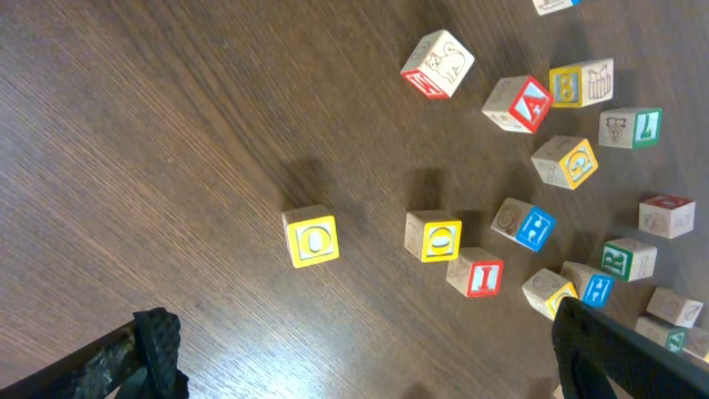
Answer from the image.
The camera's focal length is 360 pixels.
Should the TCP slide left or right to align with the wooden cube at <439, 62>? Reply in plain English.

Horizontally, the wooden cube at <439, 62> is offset from the gripper to the right.

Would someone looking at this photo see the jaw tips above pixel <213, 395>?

Yes.

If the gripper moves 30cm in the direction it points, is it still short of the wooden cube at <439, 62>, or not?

no

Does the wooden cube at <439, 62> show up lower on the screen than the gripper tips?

No.

